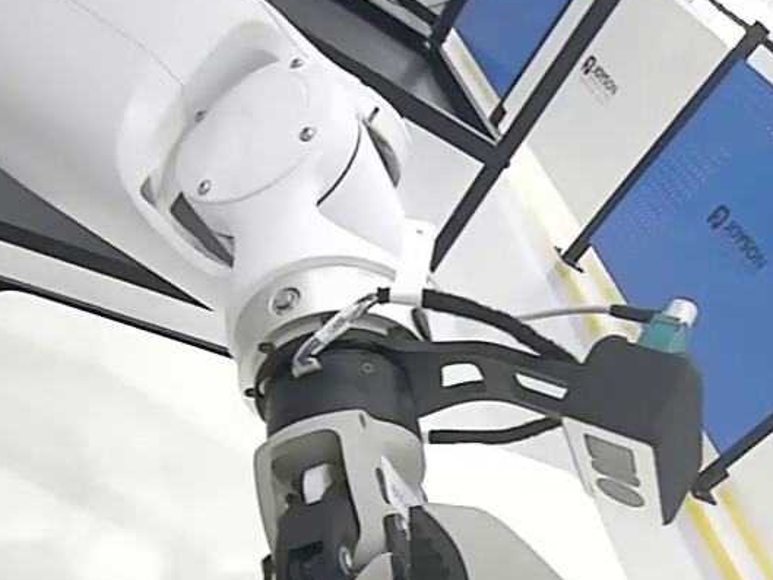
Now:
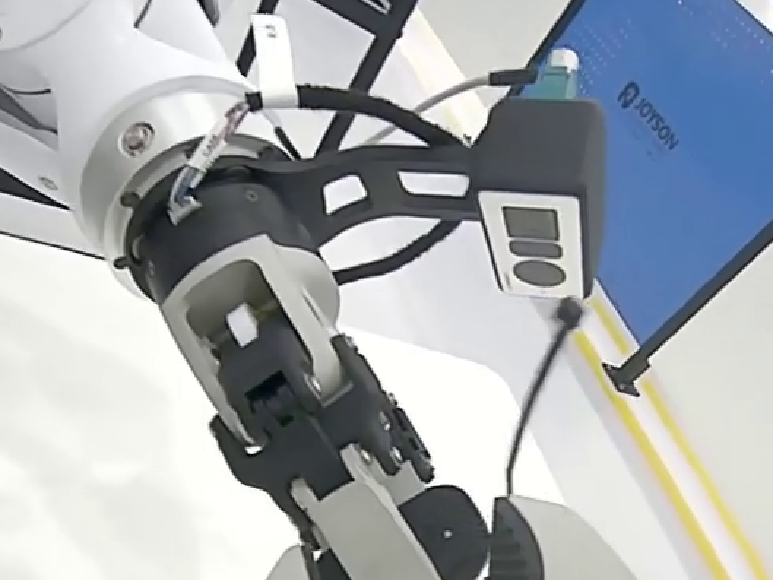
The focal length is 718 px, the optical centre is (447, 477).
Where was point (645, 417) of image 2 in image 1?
[722, 528]
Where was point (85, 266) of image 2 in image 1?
[211, 359]
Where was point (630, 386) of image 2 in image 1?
[707, 494]
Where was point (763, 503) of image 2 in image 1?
out of view
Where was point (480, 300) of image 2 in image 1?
hidden
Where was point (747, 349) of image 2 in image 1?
out of view
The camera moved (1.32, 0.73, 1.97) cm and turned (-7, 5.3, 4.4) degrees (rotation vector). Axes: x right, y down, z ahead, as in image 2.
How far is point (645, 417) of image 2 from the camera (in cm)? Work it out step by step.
Match in image 1: (722, 528)
Lens distortion: small
Corrected for the turn = (722, 528) rotated by (7, -5.3, -4.4) degrees = (648, 422)
Parallax in y = 422 - 417 = 5 px, too small to triangulate
Depth ≈ 172.9 cm
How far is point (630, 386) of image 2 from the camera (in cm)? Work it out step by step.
Match in image 1: (707, 494)
Lens distortion: small
Corrected for the turn = (707, 494) rotated by (7, -5.3, -4.4) degrees = (633, 390)
Parallax in y = 390 - 386 = 4 px, too small to triangulate
Depth ≈ 174.3 cm
